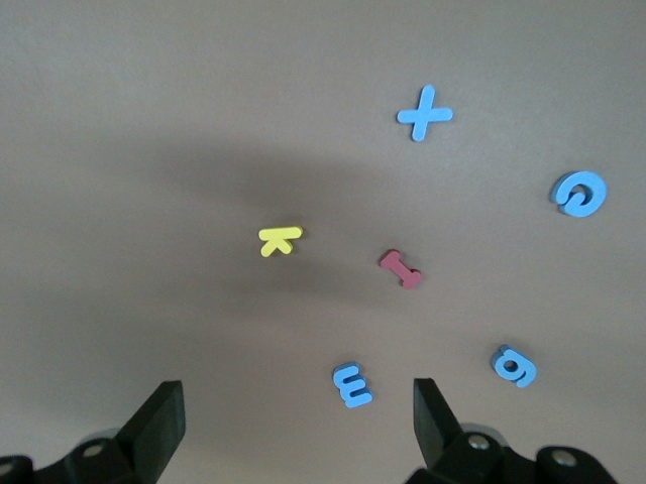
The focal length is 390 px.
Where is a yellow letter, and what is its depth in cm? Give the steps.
Pixel: (280, 241)
Edges: (279, 227), (283, 253)
Span in the image = sqrt((283 - 279)^2 + (253 - 227)^2) = 26 px
Physical span: about 2.1 cm
Depth = focal length * physical span / span in the image = 390 * 2.1 / 26 = 31.5 cm
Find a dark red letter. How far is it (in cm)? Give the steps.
Pixel: (401, 268)
Edges: (384, 254), (417, 284)
Span in the image = sqrt((417 - 384)^2 + (284 - 254)^2) = 45 px
Physical span: about 3.4 cm
Depth = focal length * physical span / span in the image = 390 * 3.4 / 45 = 29.5 cm
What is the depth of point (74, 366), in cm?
36.0
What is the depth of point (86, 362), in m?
0.358
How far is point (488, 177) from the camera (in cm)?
28.1
